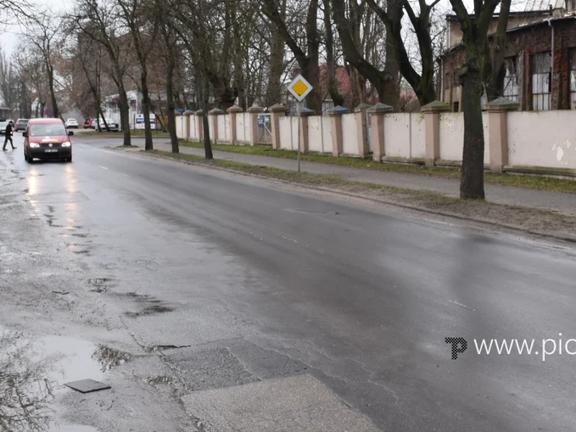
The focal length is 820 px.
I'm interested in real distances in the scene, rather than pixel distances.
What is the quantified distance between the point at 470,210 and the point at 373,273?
6336 millimetres

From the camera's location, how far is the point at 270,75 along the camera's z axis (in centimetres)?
5375

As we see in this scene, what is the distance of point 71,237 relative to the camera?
41.7ft

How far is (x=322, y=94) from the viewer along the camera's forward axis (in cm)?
5734

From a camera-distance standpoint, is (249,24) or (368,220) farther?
(249,24)

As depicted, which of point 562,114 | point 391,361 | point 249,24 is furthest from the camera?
point 249,24

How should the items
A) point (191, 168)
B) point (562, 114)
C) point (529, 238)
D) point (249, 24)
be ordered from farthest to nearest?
point (249, 24), point (191, 168), point (562, 114), point (529, 238)

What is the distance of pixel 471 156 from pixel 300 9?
72.8ft

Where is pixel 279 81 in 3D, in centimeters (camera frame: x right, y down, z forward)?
(-54, -868, 5295)

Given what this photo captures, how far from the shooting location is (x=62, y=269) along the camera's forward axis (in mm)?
10069

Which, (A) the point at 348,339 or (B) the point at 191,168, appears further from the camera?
(B) the point at 191,168

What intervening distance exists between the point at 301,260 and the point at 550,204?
768cm

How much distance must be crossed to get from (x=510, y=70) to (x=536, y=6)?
1166cm

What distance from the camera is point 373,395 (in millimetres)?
5418

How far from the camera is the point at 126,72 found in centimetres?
6724

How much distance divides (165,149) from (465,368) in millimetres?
39024

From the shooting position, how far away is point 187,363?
20.5 feet

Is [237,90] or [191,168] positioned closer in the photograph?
[191,168]

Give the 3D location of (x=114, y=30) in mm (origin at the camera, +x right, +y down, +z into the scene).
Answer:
(-10714, -11481, 51377)

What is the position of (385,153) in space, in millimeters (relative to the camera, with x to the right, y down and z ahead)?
(3446, -2218, 28909)

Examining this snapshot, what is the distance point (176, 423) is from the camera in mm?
5050

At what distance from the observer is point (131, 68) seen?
78623mm

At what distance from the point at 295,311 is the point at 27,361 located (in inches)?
95.8
